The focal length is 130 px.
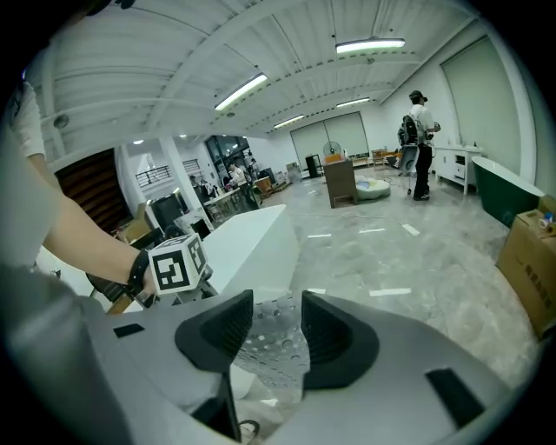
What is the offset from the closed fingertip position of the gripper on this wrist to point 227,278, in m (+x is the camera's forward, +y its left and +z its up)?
(0.445, 0.218, -0.180)

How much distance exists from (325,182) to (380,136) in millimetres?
3715

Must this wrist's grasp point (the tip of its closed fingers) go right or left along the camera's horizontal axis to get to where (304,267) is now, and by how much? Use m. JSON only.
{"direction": "right", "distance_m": 0.280}

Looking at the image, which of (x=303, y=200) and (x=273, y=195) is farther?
(x=273, y=195)

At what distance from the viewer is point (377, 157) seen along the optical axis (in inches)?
186.50

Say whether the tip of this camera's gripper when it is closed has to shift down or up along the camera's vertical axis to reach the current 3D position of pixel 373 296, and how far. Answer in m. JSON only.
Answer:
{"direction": "down", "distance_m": 0.437}

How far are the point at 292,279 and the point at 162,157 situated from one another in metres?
9.265

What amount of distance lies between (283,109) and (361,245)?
5244 millimetres

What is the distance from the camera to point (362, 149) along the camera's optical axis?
5.084 m

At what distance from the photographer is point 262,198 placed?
542.9cm

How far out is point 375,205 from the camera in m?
1.846

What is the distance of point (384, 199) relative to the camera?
1926 millimetres

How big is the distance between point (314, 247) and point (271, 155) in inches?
249.59

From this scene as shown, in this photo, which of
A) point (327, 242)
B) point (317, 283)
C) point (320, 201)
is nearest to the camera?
point (317, 283)

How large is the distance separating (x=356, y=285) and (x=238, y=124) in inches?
212.48

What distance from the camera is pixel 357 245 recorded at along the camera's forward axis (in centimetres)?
124.6

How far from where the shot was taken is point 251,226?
1.060 meters

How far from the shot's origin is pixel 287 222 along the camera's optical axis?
1.243 metres

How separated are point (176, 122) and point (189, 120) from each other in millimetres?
353

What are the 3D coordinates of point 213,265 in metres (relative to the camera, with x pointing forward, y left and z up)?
(0.696, 0.366, -0.221)

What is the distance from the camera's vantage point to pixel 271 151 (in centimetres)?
624.5

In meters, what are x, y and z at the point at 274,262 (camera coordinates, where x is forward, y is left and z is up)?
(0.925, 0.014, -0.251)

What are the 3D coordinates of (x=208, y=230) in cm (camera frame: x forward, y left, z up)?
(239.5, 134.7, -7.0)

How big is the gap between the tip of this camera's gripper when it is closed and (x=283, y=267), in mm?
980

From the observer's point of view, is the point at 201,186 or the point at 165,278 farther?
the point at 201,186

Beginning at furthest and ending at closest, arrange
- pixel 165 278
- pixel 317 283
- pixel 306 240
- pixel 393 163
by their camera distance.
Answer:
pixel 393 163
pixel 306 240
pixel 317 283
pixel 165 278

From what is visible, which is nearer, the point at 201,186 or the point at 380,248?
the point at 380,248
